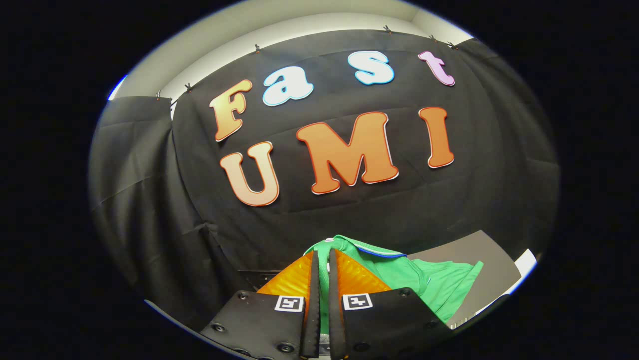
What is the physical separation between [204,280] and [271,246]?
50.4 cm

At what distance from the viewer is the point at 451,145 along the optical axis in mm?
577

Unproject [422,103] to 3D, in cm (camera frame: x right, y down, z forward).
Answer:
(43.9, -42.5, 54.5)

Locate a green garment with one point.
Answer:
(399, 272)

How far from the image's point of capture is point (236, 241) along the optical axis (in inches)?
33.25

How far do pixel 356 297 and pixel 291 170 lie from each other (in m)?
0.663

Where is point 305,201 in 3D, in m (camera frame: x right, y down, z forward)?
(-0.085, 0.076, 0.726)

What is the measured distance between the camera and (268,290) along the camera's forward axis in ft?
0.242

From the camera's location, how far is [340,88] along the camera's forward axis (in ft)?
1.909

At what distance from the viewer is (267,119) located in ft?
2.134

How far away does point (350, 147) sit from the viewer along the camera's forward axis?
0.634 metres

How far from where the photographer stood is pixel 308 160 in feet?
2.198

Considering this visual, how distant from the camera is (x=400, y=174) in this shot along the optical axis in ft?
2.130

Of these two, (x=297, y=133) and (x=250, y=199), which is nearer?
(x=297, y=133)

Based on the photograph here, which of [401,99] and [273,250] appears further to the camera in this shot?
[273,250]

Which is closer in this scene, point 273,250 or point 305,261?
point 305,261

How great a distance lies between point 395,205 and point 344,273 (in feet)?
2.191

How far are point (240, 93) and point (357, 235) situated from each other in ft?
3.336
